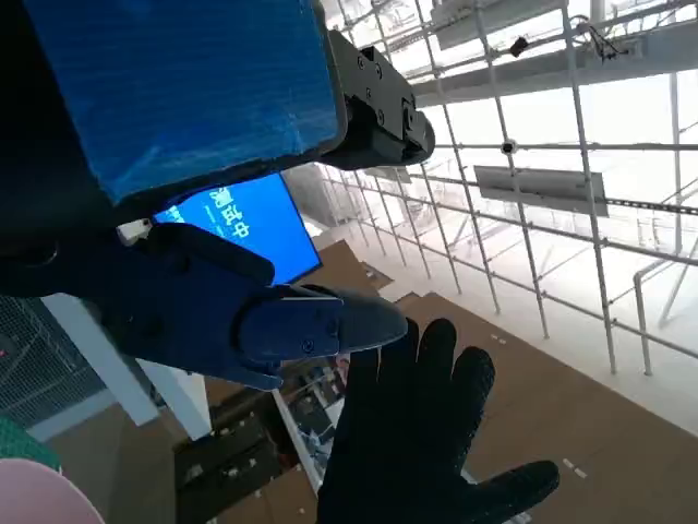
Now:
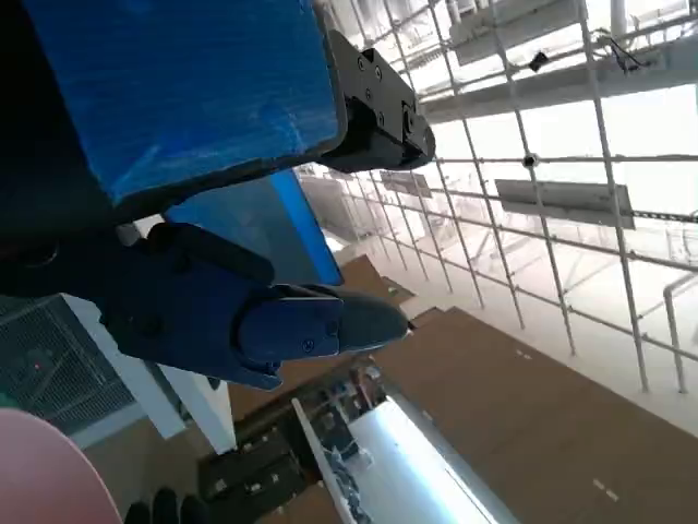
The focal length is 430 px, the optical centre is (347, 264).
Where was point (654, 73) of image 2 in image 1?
[632, 62]
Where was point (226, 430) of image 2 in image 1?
[202, 417]
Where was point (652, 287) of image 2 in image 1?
[623, 274]
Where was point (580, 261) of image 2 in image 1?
[555, 247]
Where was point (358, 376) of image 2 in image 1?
[336, 360]
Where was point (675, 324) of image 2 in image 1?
[643, 309]
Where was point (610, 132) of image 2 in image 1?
[586, 120]
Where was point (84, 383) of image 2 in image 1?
[52, 370]
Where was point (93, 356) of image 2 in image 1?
[61, 342]
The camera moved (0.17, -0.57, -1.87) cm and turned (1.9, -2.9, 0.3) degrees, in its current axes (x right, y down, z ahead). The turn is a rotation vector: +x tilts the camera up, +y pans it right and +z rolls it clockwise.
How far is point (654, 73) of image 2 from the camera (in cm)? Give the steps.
Same point in image 1: (632, 62)
Lens distortion: small
Corrected for the turn = (632, 62) rotated by (-1.9, 2.9, -0.3) degrees = (659, 71)
Parallax in x = 659 - 654 = 5 px, too small to triangulate
Depth by eye ≈ 207.6 cm
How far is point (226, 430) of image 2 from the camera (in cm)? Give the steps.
Same point in image 1: (202, 417)
Lens distortion: small
Corrected for the turn = (202, 417) rotated by (-1.9, 2.9, -0.3) degrees = (225, 431)
Parallax in x = 225 - 226 = -1 px, too small to triangulate
Depth by eye ≈ 104.8 cm
